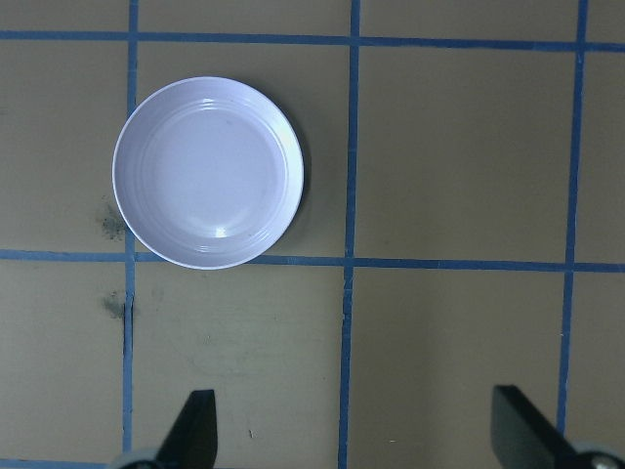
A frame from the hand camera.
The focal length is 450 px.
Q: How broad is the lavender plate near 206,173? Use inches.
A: ~7.8 inches
